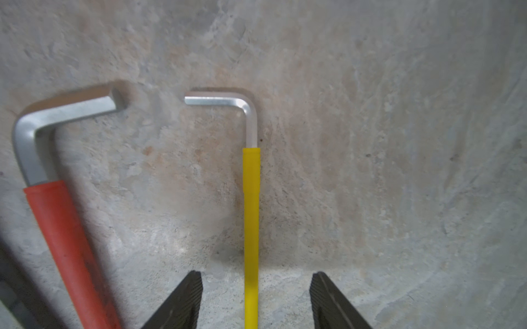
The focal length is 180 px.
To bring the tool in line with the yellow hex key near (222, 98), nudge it left.
